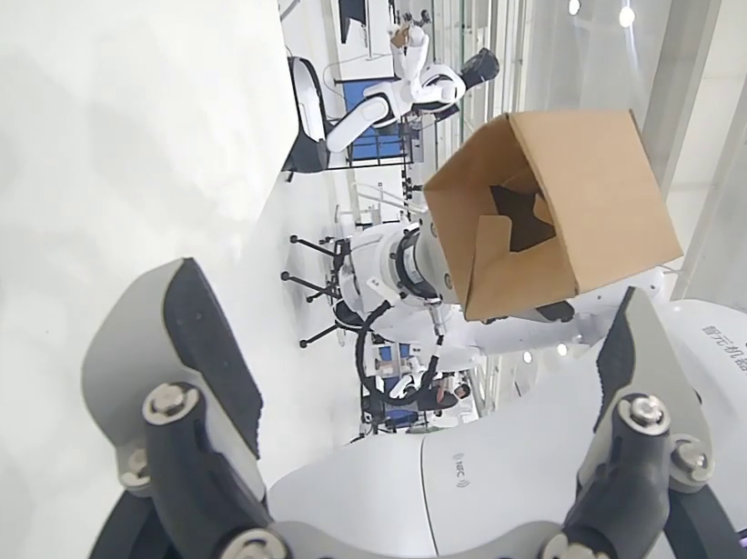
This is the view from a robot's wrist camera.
Camera distance of the counter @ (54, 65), in centimeters? No need to be exact. Reply in plain English. The counter is at a depth of 18 centimeters.
How far from the camera would you say the carton is, in centimeters? No need to be exact. Reply in plain English. In camera coordinates, the carton has a depth of 19 centimeters.
Give your best guess for how wide the carton is. Answer in centimeters. No need to be exact. Reply in plain English. To fit around the carton, the fingers should spread 8 centimeters.
